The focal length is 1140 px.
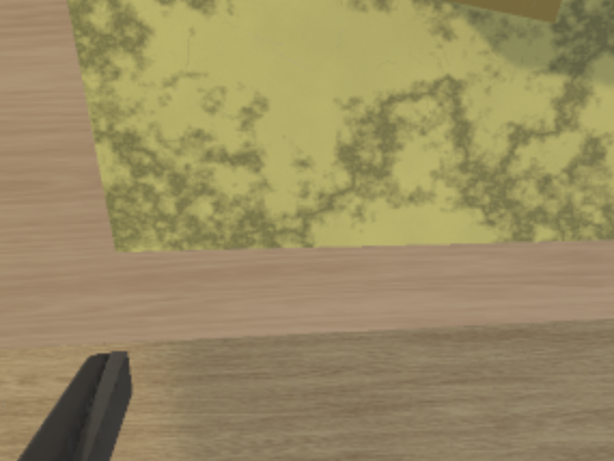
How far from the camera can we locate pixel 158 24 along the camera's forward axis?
426 millimetres

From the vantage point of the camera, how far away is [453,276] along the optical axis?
479 mm

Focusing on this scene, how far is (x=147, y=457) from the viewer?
148.6 centimetres

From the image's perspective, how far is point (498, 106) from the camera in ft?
1.42

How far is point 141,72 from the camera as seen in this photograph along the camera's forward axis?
0.44 m

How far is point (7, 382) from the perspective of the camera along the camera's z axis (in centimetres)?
143.0
